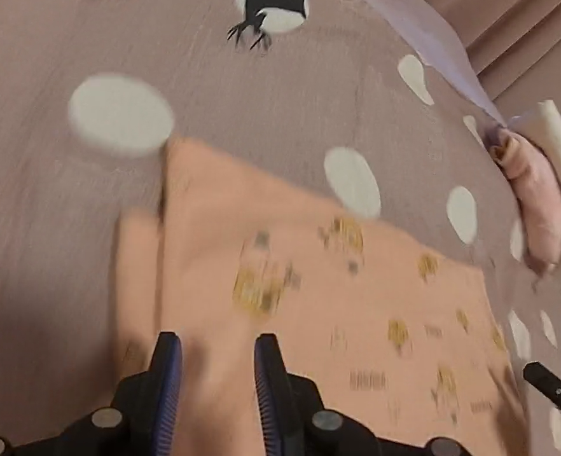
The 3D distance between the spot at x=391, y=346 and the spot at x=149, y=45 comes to 274 millimetres.
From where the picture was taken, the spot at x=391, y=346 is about 256 millimetres away.
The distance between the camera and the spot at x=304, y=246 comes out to 249 millimetres.
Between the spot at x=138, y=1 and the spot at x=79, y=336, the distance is 245 millimetres.
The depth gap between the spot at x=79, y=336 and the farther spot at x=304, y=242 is 107 millimetres.
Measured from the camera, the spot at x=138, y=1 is 248 millimetres away.
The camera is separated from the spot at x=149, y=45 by 250 millimetres.
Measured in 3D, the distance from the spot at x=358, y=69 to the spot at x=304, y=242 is 208 millimetres.
